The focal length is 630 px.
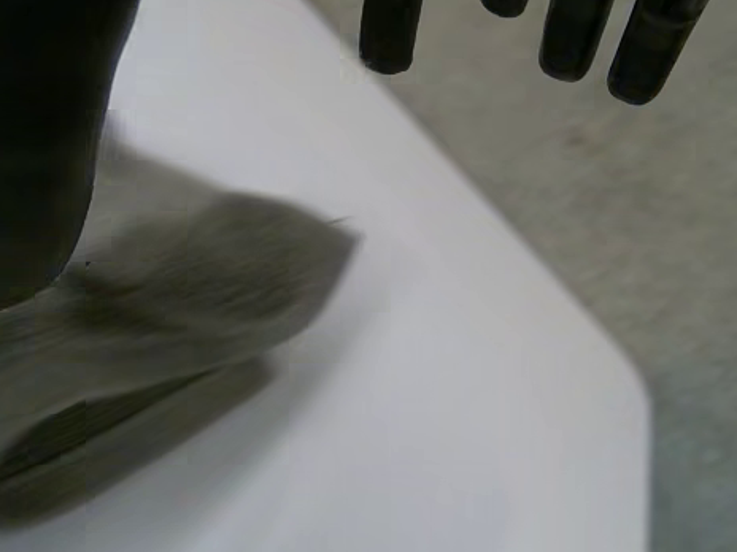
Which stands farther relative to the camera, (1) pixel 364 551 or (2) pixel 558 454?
(2) pixel 558 454

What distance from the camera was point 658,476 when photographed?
679 millimetres

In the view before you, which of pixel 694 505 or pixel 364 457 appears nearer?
pixel 364 457

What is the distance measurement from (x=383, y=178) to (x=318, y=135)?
0.219ft

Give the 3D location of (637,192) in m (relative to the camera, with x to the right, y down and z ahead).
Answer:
(0.245, -0.076, 0.557)

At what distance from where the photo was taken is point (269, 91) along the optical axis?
18.95 inches

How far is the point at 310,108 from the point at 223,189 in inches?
5.91

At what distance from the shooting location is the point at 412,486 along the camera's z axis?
1.129ft

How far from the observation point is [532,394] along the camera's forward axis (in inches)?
18.58

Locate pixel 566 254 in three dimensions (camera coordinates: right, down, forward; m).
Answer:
(0.195, -0.021, 0.611)

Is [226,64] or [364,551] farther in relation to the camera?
[226,64]

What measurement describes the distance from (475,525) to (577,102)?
370mm

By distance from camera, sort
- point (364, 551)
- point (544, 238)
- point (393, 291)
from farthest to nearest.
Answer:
point (544, 238), point (393, 291), point (364, 551)

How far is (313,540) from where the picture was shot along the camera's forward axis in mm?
291

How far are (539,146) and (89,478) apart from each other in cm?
46.5

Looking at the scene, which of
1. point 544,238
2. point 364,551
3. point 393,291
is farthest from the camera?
point 544,238

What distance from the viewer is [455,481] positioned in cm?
36.7

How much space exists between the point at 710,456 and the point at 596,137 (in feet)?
1.16

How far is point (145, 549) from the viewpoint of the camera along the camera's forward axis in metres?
0.25

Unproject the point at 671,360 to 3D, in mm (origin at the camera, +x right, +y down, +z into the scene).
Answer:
(299, 84, 615)

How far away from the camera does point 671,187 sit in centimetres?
54.3

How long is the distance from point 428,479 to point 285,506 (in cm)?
9.5

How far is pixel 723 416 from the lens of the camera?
2.027 ft
